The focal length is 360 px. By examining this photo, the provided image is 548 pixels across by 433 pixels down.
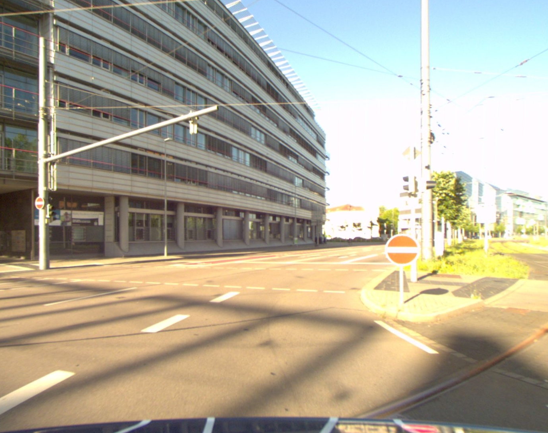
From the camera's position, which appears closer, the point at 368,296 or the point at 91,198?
the point at 368,296

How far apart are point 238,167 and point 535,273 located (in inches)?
1073

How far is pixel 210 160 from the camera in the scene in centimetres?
3272

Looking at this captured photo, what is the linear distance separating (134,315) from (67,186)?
1622 centimetres

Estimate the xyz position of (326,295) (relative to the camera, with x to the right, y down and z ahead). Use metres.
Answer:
(1.27, 2.06, 9.74)

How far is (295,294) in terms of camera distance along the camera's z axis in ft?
31.7

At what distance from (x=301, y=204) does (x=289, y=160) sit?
786 cm

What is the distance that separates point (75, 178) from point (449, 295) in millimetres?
19614

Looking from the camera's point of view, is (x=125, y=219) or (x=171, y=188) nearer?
(x=125, y=219)

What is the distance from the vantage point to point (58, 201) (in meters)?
21.3

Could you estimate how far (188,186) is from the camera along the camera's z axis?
2920 cm

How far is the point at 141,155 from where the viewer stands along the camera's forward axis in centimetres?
2456

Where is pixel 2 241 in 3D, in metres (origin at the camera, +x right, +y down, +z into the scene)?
(-18.25, 1.59, 21.49)

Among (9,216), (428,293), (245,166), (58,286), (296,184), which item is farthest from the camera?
(296,184)

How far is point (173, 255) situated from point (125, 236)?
438 cm

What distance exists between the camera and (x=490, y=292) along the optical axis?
1041 centimetres

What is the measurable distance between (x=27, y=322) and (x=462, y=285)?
36.8 ft

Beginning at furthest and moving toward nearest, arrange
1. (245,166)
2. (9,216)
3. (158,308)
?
(245,166) → (9,216) → (158,308)

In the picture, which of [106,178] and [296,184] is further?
[296,184]

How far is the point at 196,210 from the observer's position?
32.4 metres

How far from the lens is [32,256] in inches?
776

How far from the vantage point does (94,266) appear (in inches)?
732

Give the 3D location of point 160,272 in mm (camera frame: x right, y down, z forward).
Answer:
(-5211, 2523, 15656)
